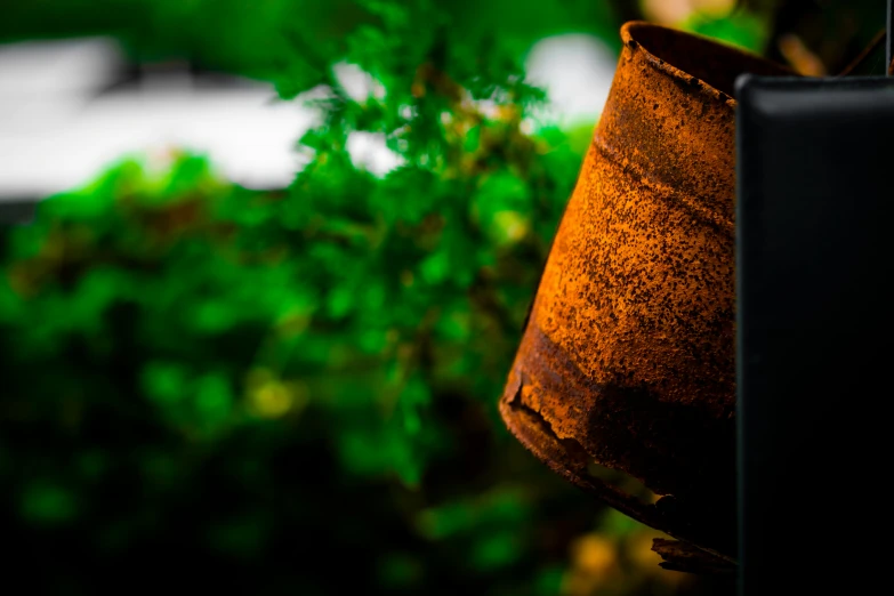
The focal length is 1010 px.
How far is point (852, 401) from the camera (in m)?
0.465
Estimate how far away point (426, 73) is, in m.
0.813
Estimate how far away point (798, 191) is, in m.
0.458
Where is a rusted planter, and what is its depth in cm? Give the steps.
Position in the image: (646, 297)
Edges: (628, 512), (669, 32)
Size in pixels = √((669 − 628)² + (512 − 32)²) = 482 px
True size ≈ 27.0 cm
Depth = focal length × true size ÷ size in pixels = 1010 × 27.0 ÷ 482 = 56.6 cm
